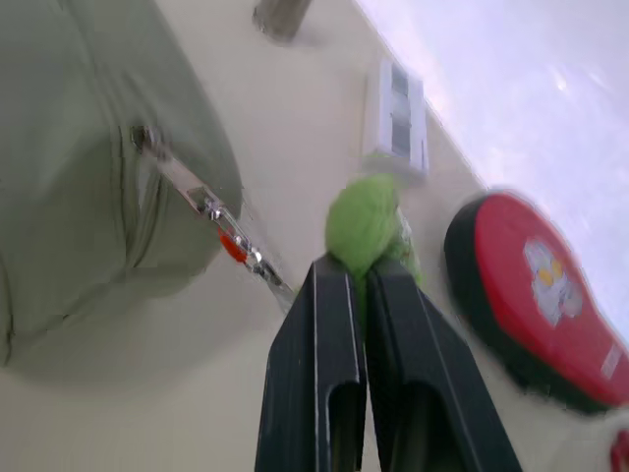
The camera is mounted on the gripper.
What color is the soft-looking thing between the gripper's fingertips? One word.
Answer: Green
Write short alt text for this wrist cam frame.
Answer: Dark gripper fingers at a fuzzy item on a pale surface, beside a pouch with a metal zipper pull and a rounded object with a flower design.
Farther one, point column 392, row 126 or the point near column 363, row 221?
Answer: Looks like point column 392, row 126.
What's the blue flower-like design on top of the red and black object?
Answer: The flower-like design on the red top is white with some yellow, not blue.
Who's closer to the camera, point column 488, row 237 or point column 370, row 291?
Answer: Pretty sure it's point column 370, row 291.
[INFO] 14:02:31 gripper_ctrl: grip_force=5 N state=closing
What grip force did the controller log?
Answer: 5 N
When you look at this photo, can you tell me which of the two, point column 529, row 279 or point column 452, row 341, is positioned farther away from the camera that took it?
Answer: Point column 529, row 279, by depth.
